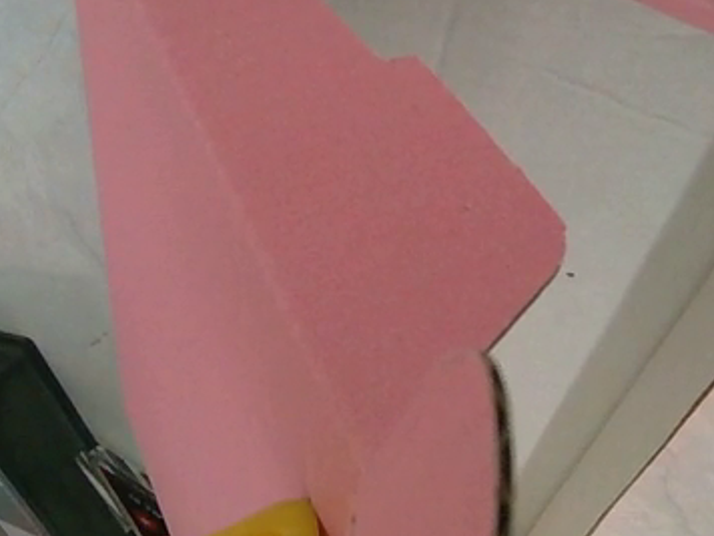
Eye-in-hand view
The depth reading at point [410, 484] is 58 mm.
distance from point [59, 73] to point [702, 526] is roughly 213 mm
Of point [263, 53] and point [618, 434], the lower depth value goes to point [263, 53].
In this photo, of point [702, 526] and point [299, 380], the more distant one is point [702, 526].
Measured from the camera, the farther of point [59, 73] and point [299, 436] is point [59, 73].
